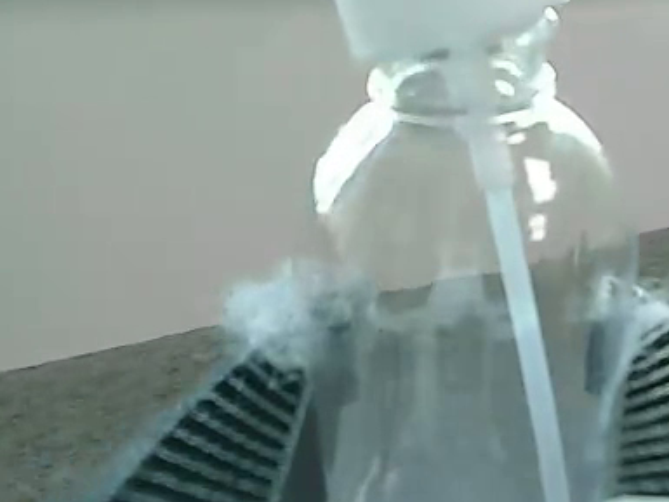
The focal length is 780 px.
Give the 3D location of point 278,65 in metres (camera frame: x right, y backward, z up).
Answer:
(-0.032, -0.453, 0.108)

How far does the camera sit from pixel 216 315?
0.506m

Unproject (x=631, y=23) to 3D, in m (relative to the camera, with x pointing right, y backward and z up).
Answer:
(0.212, -0.536, 0.162)

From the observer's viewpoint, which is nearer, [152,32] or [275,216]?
[152,32]

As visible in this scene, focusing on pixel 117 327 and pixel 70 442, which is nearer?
pixel 70 442

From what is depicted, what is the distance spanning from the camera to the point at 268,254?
0.500 meters

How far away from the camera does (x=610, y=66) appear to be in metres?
0.544

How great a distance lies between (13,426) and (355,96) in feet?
0.847

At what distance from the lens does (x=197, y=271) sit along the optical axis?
488mm

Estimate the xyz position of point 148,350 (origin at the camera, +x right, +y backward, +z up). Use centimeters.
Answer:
(-11.0, -48.9, -5.8)

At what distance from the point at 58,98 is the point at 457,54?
35.4cm

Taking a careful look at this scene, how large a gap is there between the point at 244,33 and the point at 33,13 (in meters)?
0.106

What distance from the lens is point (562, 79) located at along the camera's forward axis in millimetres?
533

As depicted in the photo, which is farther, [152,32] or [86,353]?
[86,353]

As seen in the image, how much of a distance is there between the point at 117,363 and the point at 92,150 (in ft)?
0.415

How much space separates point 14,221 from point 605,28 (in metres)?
0.397

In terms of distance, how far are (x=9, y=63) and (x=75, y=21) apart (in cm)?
3.8

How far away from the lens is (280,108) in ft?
1.521

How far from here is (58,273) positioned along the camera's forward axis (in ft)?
1.501

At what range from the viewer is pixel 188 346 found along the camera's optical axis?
1.610 feet

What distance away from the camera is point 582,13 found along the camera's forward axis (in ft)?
1.699
